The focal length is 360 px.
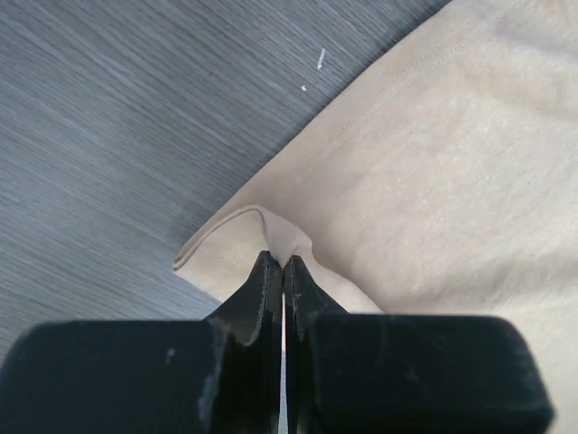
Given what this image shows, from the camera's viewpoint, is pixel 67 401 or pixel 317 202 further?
pixel 317 202

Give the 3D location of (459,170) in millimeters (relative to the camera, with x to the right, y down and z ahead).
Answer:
(106, -30, 220)

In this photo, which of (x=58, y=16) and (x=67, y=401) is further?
(x=58, y=16)

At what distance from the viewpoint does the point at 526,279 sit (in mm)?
248

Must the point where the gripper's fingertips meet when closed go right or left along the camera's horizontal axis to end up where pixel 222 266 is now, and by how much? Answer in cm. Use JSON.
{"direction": "left", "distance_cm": 3.5}

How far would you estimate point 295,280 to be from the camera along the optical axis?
0.108 meters

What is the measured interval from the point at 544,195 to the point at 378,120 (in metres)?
0.130

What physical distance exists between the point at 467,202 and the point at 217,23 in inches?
7.14

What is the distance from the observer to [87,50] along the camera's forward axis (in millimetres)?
170

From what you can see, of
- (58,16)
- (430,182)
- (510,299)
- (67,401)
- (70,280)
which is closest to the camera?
(67,401)

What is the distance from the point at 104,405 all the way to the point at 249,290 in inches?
2.76

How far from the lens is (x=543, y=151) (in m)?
0.227

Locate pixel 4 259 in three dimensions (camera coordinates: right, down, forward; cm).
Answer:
(-15.3, 2.2, 18.7)

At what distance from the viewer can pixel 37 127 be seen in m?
0.174

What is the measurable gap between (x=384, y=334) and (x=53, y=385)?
30 mm

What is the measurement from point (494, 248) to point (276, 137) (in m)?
0.165

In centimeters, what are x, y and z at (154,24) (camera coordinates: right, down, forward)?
(-6.6, -9.5, 17.2)

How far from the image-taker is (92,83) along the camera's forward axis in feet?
0.570

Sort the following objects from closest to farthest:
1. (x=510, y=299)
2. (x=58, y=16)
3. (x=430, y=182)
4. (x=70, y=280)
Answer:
(x=58, y=16), (x=70, y=280), (x=430, y=182), (x=510, y=299)

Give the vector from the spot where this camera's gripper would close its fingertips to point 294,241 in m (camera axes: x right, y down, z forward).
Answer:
(0.006, -0.006, 0.042)

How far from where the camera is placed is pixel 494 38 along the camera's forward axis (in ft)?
0.655

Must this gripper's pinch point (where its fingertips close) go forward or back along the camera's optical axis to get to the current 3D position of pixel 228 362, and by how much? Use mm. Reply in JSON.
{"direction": "back", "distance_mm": 111}

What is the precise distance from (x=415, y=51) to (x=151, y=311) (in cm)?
20.8

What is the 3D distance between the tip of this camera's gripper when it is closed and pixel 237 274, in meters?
0.063

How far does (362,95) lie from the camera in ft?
0.645

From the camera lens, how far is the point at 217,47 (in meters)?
0.180

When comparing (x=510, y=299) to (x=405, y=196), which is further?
(x=510, y=299)
